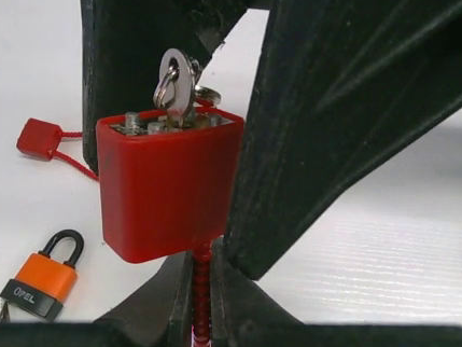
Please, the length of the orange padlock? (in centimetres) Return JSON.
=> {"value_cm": 7}
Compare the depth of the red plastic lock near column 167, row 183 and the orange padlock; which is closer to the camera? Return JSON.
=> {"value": "red plastic lock"}
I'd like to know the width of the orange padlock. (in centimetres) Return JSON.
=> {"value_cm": 4}
